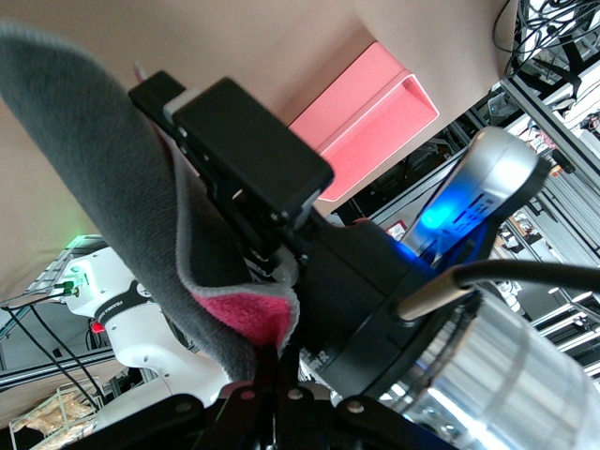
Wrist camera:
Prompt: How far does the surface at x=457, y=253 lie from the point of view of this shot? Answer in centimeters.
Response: It's roughly 19.3 cm from the lens.

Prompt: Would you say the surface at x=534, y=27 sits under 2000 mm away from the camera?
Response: Yes

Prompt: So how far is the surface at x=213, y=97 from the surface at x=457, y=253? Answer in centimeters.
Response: I get 14.6 cm.

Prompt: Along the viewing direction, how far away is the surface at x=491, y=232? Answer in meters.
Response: It's roughly 0.185 m from the lens.

